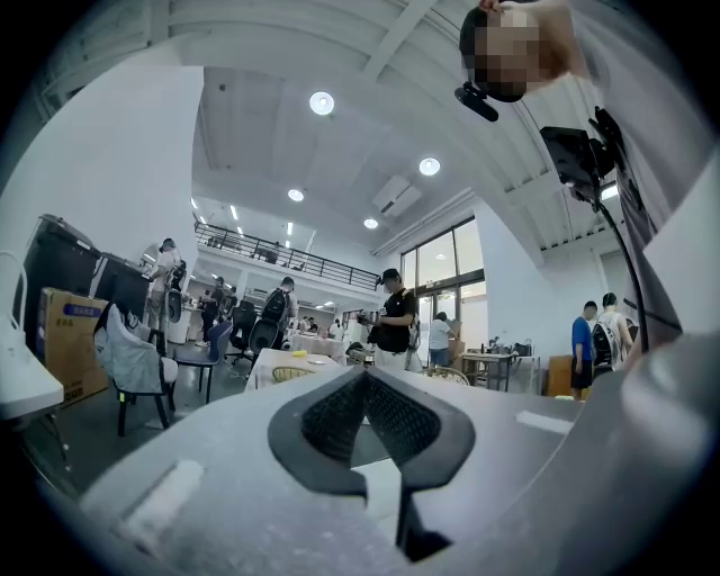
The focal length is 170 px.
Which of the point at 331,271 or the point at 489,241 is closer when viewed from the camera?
the point at 489,241

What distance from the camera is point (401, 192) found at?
15.577ft

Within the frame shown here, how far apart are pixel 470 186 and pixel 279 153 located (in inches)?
222.18

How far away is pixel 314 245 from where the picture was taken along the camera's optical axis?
22.806 feet

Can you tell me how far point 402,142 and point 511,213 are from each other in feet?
11.889

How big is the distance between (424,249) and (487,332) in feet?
11.819

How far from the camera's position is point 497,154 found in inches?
44.63

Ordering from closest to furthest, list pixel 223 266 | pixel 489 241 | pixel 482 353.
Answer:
pixel 482 353 → pixel 489 241 → pixel 223 266

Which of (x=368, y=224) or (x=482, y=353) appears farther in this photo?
(x=368, y=224)

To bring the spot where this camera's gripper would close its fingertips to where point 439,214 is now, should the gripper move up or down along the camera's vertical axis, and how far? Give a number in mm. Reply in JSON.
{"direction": "up", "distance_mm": 2178}

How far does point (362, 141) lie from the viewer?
3843 millimetres

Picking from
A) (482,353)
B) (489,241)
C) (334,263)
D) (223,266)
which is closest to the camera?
(482,353)

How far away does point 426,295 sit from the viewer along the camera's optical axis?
5.304m

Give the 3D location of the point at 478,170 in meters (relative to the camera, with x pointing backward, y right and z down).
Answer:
(-1.233, 1.096, -1.057)

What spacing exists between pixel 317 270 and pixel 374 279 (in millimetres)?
2423

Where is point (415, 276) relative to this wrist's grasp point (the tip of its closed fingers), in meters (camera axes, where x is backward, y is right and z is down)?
(-5.854, 1.933, -0.286)

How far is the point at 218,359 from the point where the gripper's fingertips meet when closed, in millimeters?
1821

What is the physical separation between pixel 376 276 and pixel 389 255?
3.542 feet

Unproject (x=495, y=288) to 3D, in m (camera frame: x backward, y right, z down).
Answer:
(-3.174, 2.943, 0.133)

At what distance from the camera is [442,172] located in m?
4.152

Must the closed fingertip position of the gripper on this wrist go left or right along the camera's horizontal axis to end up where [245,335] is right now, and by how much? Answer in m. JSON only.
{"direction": "left", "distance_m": 2.067}

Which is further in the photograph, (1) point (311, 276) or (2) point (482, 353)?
(1) point (311, 276)

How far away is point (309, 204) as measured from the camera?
6134 mm

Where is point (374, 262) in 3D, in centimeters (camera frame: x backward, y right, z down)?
(-758.8, 54.3, -90.3)

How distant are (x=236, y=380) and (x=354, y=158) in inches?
229.25

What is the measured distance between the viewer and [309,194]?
569.9 cm

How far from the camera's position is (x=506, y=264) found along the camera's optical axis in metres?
3.033
